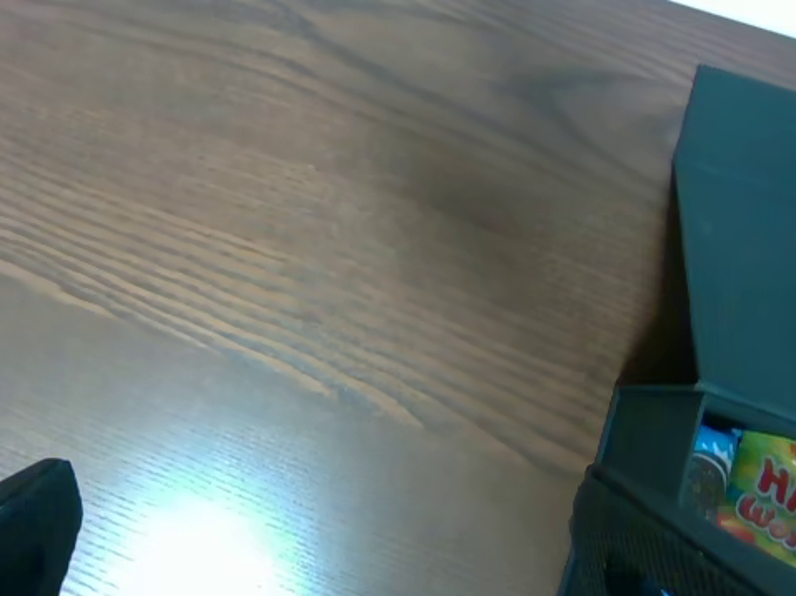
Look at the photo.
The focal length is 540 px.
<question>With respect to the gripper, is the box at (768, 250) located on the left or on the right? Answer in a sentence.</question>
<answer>Horizontally, the box at (768, 250) is offset from the gripper to the right.</answer>
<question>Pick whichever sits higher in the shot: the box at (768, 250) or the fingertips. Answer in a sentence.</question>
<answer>The box at (768, 250) is higher in the shot.</answer>
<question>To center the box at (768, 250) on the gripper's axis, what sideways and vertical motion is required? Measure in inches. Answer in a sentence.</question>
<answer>The in-plane displacement from the gripper axis to the box at (768, 250) amounts to 11 in right and 2 in down.</answer>
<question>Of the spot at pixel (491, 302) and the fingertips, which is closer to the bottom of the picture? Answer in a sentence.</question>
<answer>The fingertips are nearer the bottom of the picture than the spot at pixel (491, 302).</answer>
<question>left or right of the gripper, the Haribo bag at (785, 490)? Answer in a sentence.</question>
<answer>Relative to the end effector, the Haribo bag at (785, 490) falls on the right.</answer>
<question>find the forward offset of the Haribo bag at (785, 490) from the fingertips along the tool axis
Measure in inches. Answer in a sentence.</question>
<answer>Depth-wise, along the approach, the Haribo bag at (785, 490) lies in front of the fingers by 7 in.</answer>
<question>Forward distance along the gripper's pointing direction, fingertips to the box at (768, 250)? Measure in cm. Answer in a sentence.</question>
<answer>To be level with the box at (768, 250), the gripper must still advance 26 cm.</answer>
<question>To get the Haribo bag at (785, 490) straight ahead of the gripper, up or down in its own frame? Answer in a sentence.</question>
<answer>To aim directly at the Haribo bag at (785, 490), the end effector must shift, in its own frame, down.</answer>
